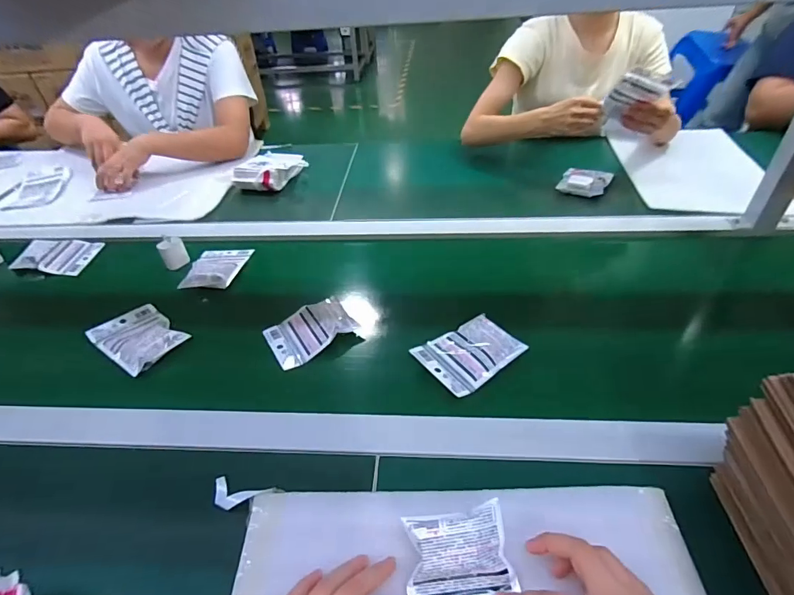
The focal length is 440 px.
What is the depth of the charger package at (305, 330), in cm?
66.4
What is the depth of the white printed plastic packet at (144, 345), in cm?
66.4
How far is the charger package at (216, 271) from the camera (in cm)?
79.4
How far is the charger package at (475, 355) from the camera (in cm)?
59.9
